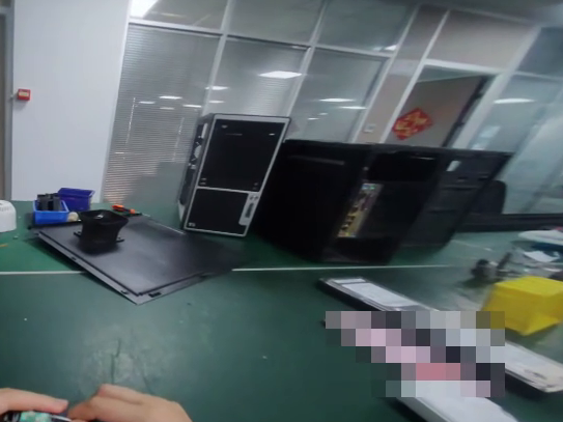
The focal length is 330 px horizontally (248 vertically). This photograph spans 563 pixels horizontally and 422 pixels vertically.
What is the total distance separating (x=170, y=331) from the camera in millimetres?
443

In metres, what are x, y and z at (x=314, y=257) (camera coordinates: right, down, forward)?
(0.071, 0.148, 0.944)

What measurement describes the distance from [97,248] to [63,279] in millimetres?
166

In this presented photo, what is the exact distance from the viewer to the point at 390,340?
1.944ft

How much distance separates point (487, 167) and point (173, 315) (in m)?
1.01

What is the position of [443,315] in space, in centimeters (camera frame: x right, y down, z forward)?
(19.1, 19.0, 61.6)

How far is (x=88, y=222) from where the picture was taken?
0.64 meters

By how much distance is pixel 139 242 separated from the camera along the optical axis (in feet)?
2.46

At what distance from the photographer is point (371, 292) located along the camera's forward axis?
2.505ft

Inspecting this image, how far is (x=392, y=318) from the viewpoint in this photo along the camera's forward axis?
0.60m

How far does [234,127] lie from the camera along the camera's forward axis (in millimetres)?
874

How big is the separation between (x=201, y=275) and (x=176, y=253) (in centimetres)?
12.5

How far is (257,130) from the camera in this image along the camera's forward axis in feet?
2.92

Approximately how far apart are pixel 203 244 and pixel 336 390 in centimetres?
52.8

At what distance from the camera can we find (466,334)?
613 mm

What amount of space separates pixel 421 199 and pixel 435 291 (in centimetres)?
26.4

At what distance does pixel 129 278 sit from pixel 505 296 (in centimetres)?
60.0

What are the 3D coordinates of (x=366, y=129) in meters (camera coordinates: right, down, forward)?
(0.735, -1.068, 4.274)
